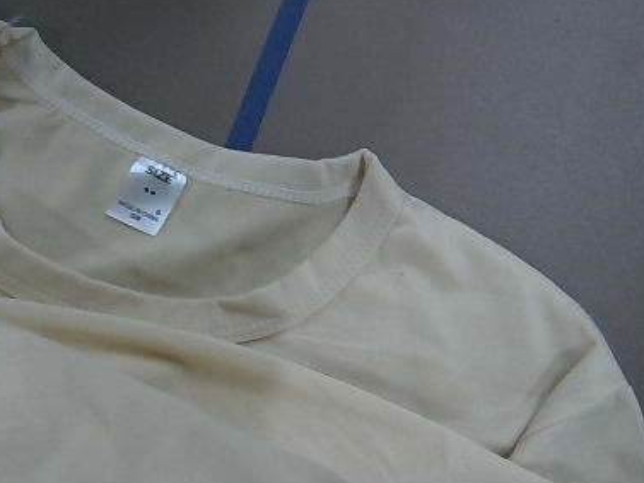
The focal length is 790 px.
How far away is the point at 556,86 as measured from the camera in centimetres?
32.3

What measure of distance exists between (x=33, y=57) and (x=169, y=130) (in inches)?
2.35

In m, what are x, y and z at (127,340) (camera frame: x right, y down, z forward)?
(-0.069, 0.035, 0.283)

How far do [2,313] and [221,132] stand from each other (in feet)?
0.334

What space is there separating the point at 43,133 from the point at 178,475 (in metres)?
0.142

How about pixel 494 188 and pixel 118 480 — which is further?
pixel 494 188

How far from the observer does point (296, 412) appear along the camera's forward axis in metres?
0.285

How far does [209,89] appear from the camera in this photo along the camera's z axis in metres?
0.308

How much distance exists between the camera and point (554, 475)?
290mm

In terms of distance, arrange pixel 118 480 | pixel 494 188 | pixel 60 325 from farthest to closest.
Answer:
pixel 494 188 > pixel 60 325 > pixel 118 480

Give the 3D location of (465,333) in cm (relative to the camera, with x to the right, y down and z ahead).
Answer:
(5.4, 3.4, 29.7)

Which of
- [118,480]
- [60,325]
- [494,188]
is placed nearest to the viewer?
[118,480]

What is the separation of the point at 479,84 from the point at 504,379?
0.118 metres

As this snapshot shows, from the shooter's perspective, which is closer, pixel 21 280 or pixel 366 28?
pixel 21 280

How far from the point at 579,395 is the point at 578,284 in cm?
4.2

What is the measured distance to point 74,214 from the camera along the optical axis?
0.293m

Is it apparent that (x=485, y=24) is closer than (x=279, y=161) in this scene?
No

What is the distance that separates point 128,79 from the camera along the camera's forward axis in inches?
12.05

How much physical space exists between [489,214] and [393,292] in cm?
5.0

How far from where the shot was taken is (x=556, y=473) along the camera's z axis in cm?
29.0

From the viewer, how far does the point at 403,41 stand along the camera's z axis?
321mm

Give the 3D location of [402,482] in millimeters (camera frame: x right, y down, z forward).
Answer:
(28, 84, 281)

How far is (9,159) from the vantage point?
0.295 metres
